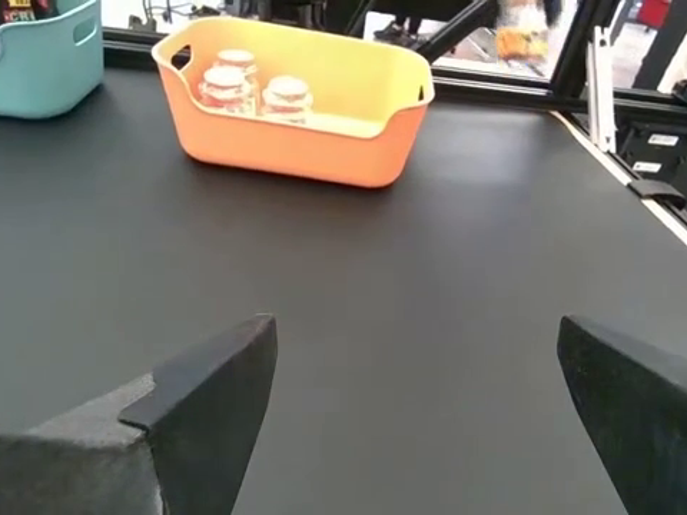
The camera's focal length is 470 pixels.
The distance from the camera to the spot at (x=199, y=89) comes out to 377 millimetres.
The range offset of the spot at (x=471, y=26) beyond the spot at (x=361, y=208) is 156 millimetres.
The spot at (x=259, y=99) is at a depth of 451 millimetres.
Measured from the camera, the spot at (x=12, y=252) is 282 millimetres away.
In this photo, of the spot at (x=173, y=321) and the spot at (x=176, y=435), the more distant one is the spot at (x=173, y=321).
The spot at (x=471, y=26) and the spot at (x=361, y=208) are 304 millimetres apart.
A string stretched from the spot at (x=259, y=99) to the spot at (x=12, y=252) would measure 252 millimetres.
